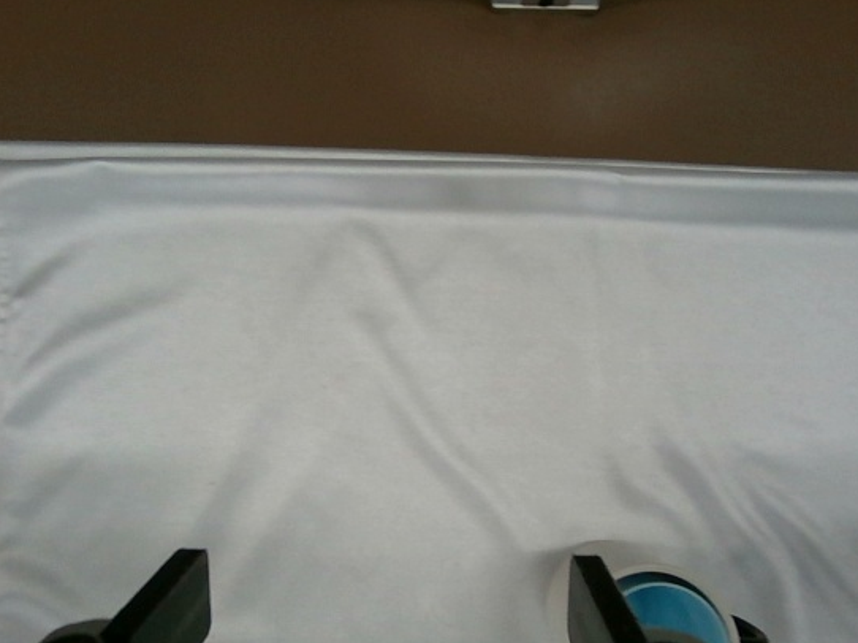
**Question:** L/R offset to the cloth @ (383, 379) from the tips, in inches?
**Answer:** Left by 0.9 in

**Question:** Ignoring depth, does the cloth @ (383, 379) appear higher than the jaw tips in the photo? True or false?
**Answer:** True

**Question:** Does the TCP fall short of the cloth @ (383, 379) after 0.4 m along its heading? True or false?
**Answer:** False

